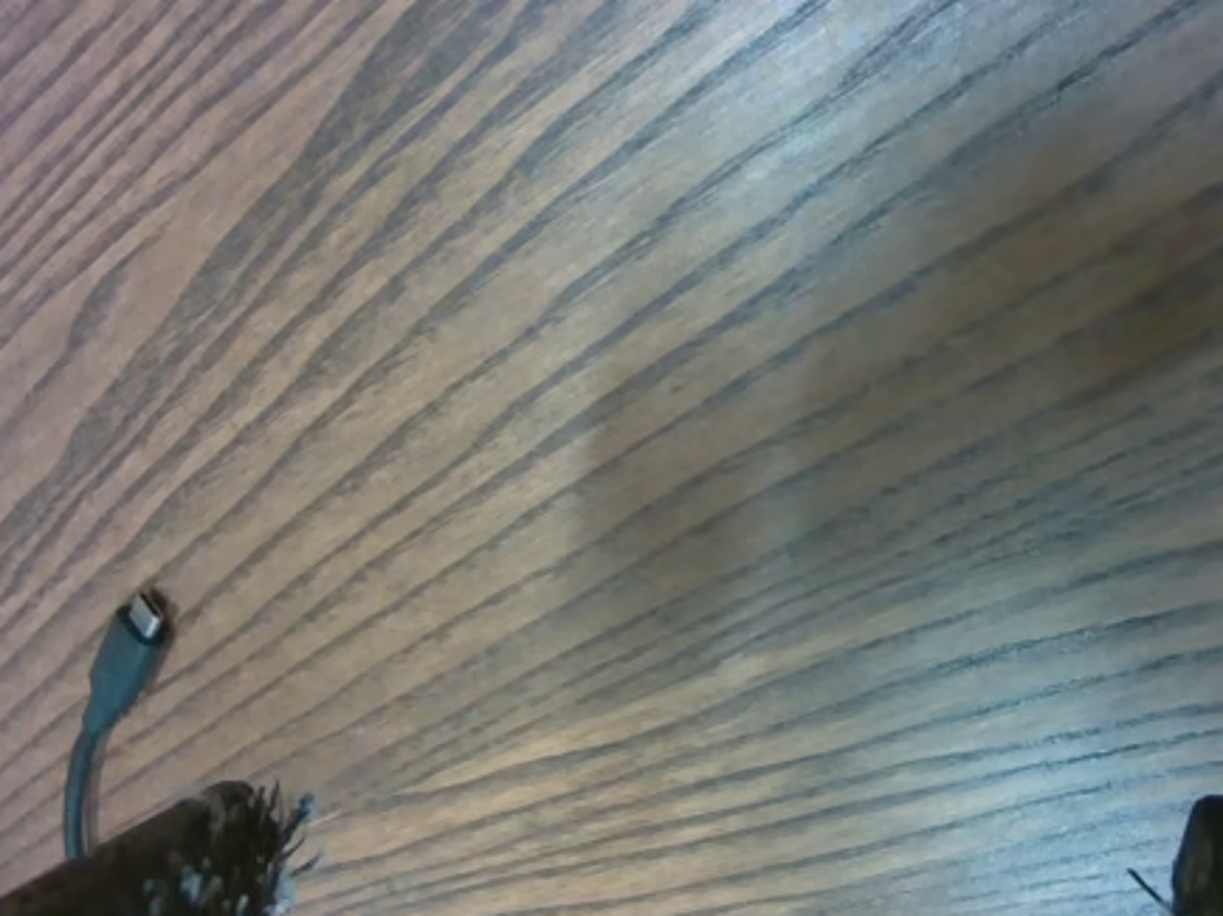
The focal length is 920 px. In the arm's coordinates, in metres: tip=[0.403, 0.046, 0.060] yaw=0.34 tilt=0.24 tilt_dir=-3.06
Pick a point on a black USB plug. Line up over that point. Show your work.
Black USB plug: at (136, 644)
Going straight down, the gripper lands at: (831, 572)
Gap right in the picture ~ -0.157 m
Gap up in the picture ~ -0.036 m
Picture right, in the arm's axes = (cos(yaw), sin(yaw)) = (cos(0.34), sin(0.34)) = (0.943, 0.333)
Picture up, in the arm's axes = (-sin(yaw), cos(yaw)) = (-0.333, 0.943)
Move = gap right * picture right + gap up * picture up = -0.157 * (0.943, 0.333) + (-0.036) * (-0.333, 0.943) = (-0.136, -0.086) m
Goal = tip + move = (0.403, 0.046) + (-0.136, -0.086) = (0.267, -0.040) m
Distance to move = sqrt((-0.136)**2 + (-0.086)**2) = 0.161 m
Already lined up (within 0.02 m)? 0.161 >= 0.02, so no
